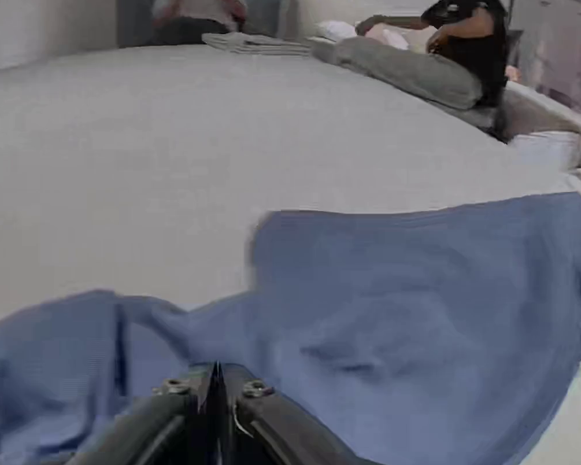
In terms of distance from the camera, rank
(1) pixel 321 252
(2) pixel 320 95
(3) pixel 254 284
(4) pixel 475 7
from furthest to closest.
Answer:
(4) pixel 475 7, (2) pixel 320 95, (1) pixel 321 252, (3) pixel 254 284

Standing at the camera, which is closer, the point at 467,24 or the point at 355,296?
the point at 355,296

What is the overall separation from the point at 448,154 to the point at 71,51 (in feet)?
9.08

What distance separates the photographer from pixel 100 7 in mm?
1861

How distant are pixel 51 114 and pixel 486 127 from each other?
1.43 meters

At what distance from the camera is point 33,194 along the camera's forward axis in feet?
0.66

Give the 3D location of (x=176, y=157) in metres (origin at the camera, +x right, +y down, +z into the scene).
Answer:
(-0.102, -0.069, 0.278)

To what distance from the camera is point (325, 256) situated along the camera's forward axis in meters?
0.20

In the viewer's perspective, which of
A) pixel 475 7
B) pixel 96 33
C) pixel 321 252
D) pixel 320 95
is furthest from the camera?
pixel 96 33

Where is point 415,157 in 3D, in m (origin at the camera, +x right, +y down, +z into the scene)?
(0.153, -0.089, 0.377)

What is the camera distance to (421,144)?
42.7cm

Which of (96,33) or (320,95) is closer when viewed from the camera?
(320,95)

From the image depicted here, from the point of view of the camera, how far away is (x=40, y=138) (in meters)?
0.28

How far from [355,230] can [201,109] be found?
0.28m

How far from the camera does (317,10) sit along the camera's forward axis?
98.34 inches

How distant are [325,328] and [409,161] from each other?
26.4 cm

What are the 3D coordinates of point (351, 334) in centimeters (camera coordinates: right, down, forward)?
(3.3, 5.2, 16.4)

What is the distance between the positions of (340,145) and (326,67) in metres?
0.66

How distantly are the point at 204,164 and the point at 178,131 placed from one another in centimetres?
8.7

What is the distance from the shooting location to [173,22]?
4.104 ft

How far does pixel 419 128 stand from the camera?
0.50 metres

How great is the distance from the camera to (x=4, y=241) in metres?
0.16

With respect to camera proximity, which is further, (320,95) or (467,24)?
(467,24)
